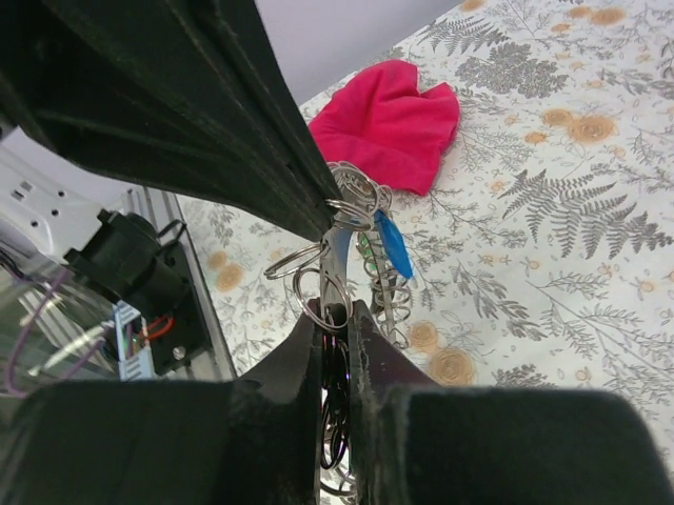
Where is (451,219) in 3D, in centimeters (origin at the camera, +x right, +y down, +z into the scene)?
(11.9, -4.1, 44.6)

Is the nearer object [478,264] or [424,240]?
[478,264]

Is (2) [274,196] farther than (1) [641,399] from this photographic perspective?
No

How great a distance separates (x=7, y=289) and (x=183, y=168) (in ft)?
2.549

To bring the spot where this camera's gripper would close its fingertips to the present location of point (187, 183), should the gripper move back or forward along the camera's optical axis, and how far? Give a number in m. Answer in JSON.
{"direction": "back", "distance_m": 0.027}

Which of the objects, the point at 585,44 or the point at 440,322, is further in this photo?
the point at 585,44

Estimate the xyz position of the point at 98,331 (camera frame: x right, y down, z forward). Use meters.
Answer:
(-0.323, 0.100, 0.544)

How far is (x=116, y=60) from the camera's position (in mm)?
73

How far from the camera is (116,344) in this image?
0.517 meters

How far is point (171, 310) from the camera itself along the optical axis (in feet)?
1.625

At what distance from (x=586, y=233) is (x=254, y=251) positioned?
0.367 metres

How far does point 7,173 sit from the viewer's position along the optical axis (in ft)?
1.133

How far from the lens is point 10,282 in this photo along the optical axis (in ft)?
2.297

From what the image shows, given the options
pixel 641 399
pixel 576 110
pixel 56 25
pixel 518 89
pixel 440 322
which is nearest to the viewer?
pixel 56 25

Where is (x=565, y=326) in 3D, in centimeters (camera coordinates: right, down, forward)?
(18.8, 5.8, 34.3)

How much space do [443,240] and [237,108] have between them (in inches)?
14.40

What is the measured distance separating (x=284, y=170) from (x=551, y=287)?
1.091 feet

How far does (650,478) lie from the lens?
1.18 inches

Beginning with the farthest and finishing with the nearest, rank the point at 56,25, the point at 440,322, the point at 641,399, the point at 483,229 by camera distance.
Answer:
the point at 483,229
the point at 440,322
the point at 641,399
the point at 56,25

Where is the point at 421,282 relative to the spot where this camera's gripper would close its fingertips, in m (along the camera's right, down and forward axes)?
(0.082, 0.007, 0.265)

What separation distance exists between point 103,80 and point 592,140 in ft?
1.579

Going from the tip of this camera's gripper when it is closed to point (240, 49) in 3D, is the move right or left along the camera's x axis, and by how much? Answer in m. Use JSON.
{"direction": "left", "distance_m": 0.021}

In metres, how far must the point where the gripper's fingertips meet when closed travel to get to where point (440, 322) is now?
0.255

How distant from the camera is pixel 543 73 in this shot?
0.526m

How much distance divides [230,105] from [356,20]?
715 millimetres

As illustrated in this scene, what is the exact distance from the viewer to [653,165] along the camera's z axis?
1.307 ft

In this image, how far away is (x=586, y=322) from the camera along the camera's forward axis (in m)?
0.339
